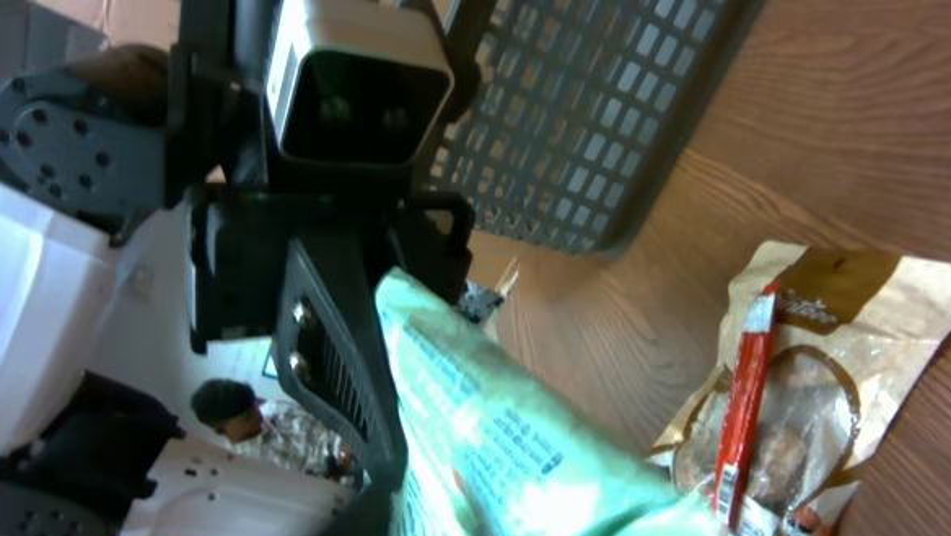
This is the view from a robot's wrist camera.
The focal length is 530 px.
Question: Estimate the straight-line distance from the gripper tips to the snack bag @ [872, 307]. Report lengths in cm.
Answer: 28.1

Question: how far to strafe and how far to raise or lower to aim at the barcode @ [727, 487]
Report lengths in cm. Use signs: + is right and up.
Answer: [+12.4, -16.3]

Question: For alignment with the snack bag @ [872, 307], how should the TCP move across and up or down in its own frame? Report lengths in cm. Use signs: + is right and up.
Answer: [+19.7, -5.8]

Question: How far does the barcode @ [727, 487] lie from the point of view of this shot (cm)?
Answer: 31.0

